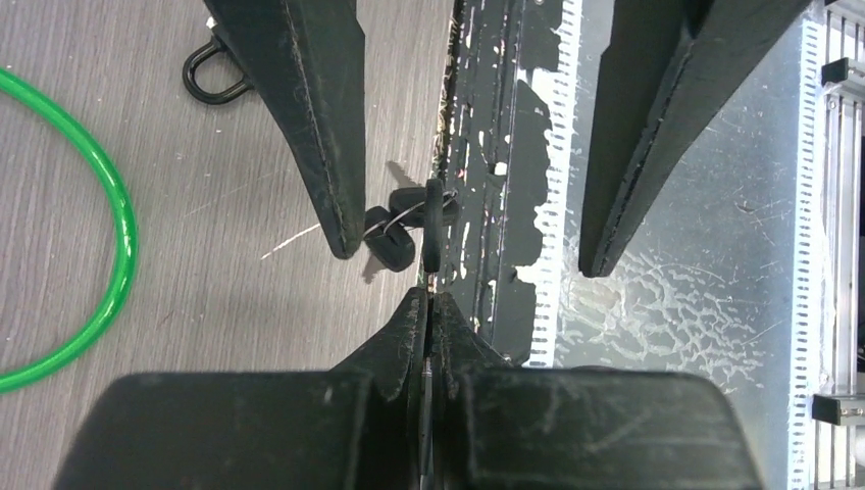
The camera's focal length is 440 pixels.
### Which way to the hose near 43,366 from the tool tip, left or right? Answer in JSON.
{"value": "left"}

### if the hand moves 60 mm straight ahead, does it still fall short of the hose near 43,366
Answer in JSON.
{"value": false}

